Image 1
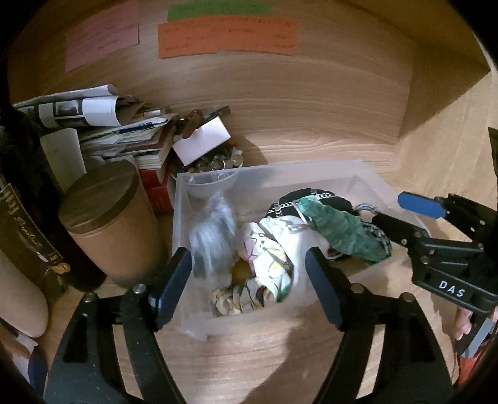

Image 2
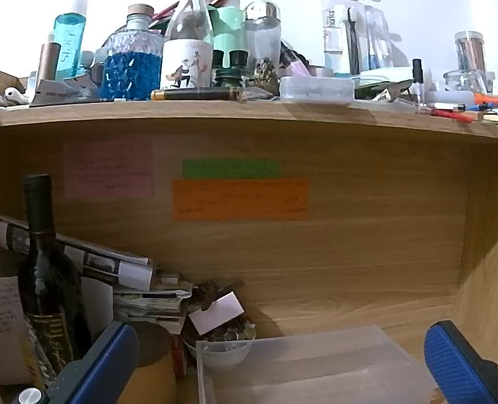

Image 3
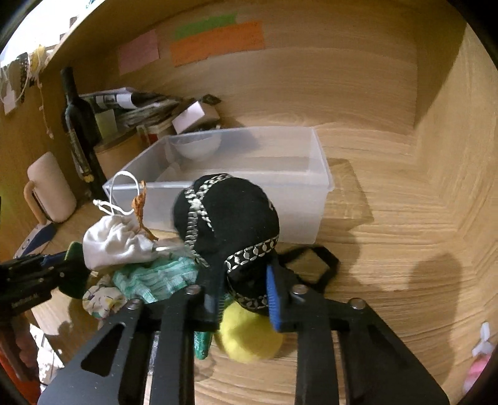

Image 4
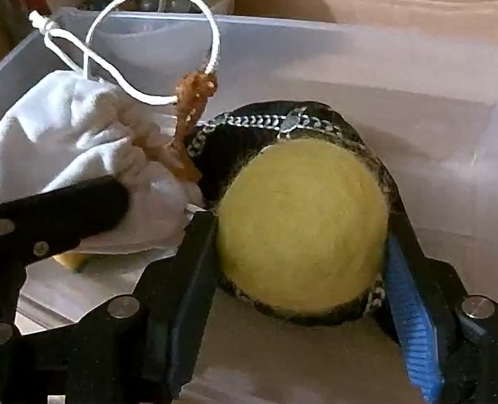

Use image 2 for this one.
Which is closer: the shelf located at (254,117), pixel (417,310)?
The shelf located at (254,117).

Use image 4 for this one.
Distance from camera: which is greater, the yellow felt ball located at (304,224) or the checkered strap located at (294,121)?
The checkered strap.

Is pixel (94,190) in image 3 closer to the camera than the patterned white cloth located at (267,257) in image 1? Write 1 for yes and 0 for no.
0

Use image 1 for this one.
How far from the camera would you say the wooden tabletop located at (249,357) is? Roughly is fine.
13cm.

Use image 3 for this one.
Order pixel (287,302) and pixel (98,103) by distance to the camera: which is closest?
Pixel (287,302).

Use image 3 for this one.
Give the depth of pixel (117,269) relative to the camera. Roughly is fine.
13cm.

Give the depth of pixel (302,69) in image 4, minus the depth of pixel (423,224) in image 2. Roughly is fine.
-35cm.

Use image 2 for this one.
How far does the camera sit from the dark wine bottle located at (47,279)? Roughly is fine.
28cm.

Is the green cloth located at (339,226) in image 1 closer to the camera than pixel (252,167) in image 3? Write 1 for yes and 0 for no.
1

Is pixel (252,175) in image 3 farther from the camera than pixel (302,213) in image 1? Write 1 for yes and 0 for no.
1

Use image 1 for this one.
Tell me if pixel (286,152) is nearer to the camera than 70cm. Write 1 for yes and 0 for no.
1

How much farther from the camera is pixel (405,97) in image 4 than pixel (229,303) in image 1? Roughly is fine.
5cm.

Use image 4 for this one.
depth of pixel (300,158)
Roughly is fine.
11cm.

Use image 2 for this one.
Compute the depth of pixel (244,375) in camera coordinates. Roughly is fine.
42cm.

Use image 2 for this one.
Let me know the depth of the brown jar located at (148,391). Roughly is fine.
31cm.

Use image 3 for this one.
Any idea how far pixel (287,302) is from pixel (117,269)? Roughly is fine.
14cm.

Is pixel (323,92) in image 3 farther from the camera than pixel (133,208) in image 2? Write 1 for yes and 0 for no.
0

